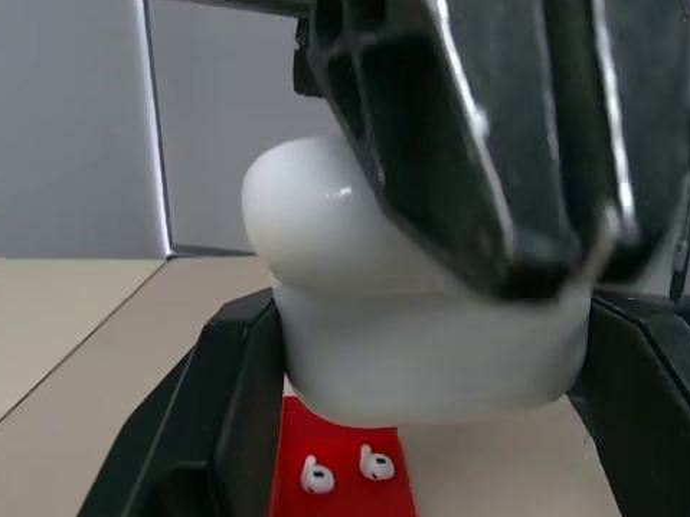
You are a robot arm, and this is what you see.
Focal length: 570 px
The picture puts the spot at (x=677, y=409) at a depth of 62 mm.
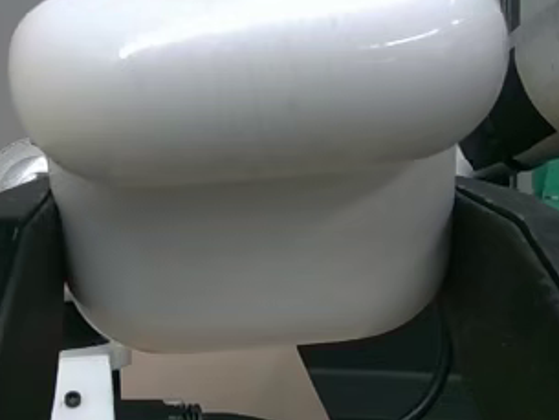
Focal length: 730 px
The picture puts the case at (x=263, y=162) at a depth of 77 mm.
